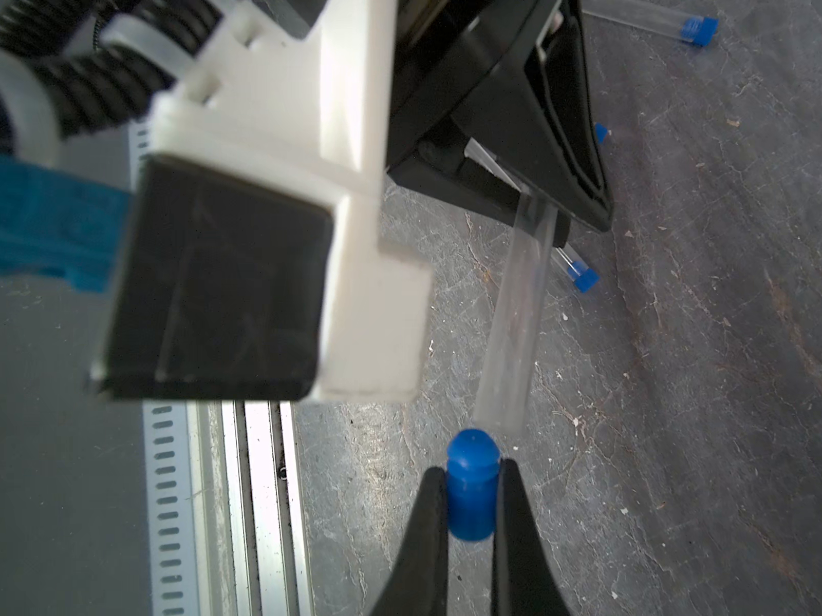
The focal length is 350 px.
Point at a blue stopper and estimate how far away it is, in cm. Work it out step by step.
Position in the image: (472, 454)
Edges: (446, 484), (497, 486)
Size in the image = √((497 - 446)² + (486 - 484)²) = 51 px
Actual size ≈ 1.2 cm
Depth = focal length · actual size / size in the image = 350 · 1.2 / 51 = 8.2 cm
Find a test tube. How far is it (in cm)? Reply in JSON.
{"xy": [671, 22], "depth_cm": 27.3}
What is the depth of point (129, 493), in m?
0.28
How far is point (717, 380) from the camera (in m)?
0.25
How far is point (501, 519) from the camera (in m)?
0.07
